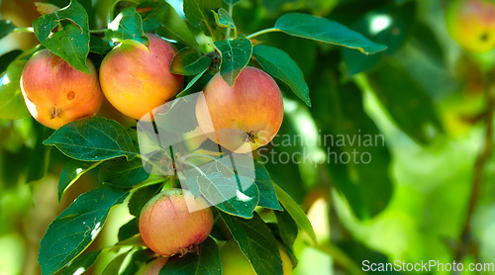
### Please give distance of the ripe apple @ (241, 111) from the dark green leaf @ (326, 32). Round it.
The ripe apple @ (241, 111) and the dark green leaf @ (326, 32) are 11 cm apart.

### How far off is the ripe apple @ (241, 111) from whoever took this picture? Round it.
The ripe apple @ (241, 111) sits 49 cm from the camera.

### Which of pixel (61, 119) or pixel (290, 128) is the shorter distance from the camera?
Of pixel (61, 119) and pixel (290, 128), the lower depth value goes to pixel (61, 119).

### How far back from the lens is the dark green leaf @ (326, 32)? Round it.
The depth of the dark green leaf @ (326, 32) is 56 cm.

### Looking at this photo, what's the depth of pixel (94, 226)? Round it.
From the viewpoint of this photo, pixel (94, 226) is 49 cm away.

